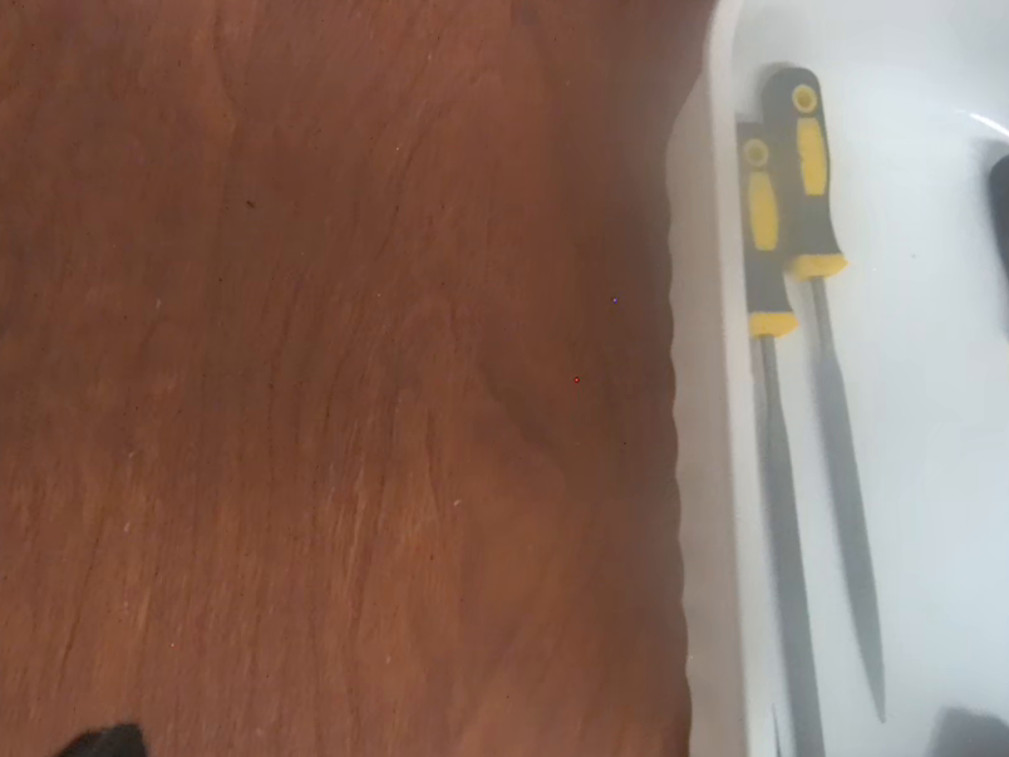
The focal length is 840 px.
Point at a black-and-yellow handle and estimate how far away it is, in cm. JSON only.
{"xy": [795, 97], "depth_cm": 27.1}
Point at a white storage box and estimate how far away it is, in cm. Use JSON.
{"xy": [979, 39], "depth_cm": 27.8}
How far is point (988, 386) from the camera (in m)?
0.26
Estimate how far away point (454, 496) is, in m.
0.23
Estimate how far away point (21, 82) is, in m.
0.23
